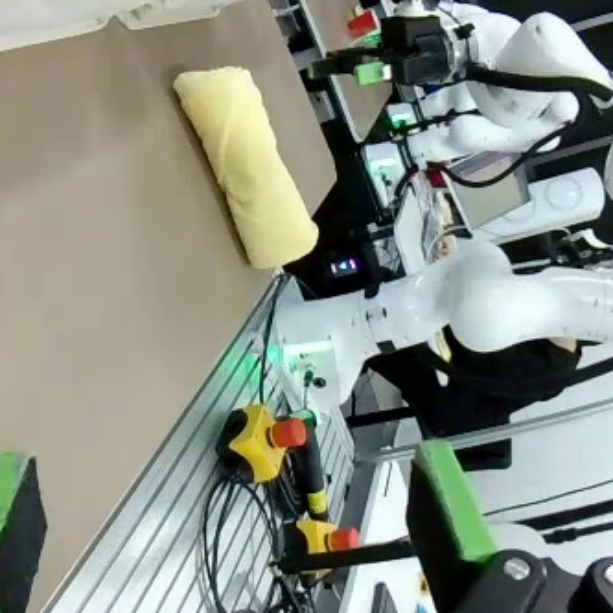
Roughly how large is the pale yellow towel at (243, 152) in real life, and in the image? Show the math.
Real size ~ 21.1 cm
Edge pixels: (209, 73), (290, 260)
Size in pixels = sqrt((290 - 209)**2 + (260 - 73)**2) = 204 px
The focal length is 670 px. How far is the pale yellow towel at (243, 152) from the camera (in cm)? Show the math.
Distance = focal length * real size / size in pixels = 670 * 21.1 / 204 = 69.3 cm
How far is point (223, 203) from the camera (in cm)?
71.2
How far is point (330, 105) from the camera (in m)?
2.170
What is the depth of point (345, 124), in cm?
202.8
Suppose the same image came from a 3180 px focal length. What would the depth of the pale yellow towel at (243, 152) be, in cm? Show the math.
Distance = focal length * real size / size in pixels = 3180 * 21.1 / 204 = 328.9 cm
